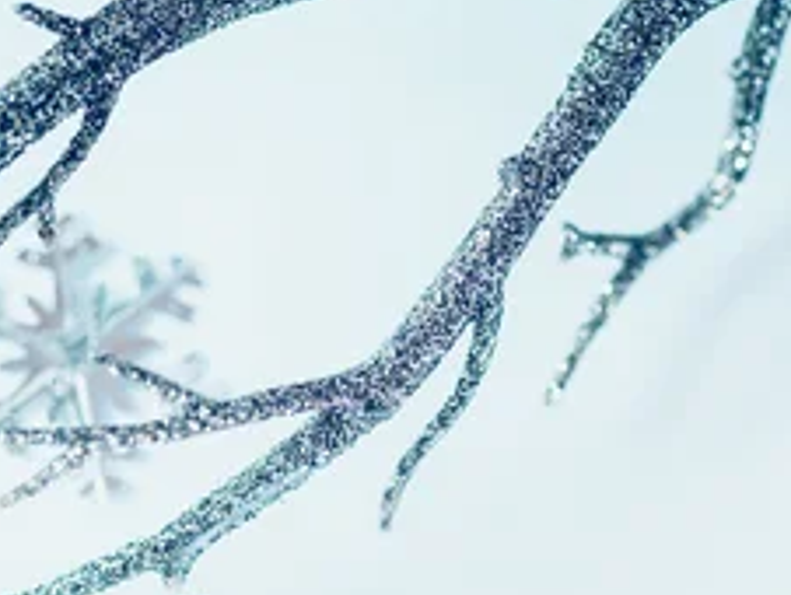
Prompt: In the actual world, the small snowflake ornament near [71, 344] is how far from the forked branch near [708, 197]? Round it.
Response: 9 cm

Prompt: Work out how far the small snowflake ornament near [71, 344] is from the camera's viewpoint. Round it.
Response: 31 cm

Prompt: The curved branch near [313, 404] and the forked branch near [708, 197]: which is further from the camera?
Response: the forked branch

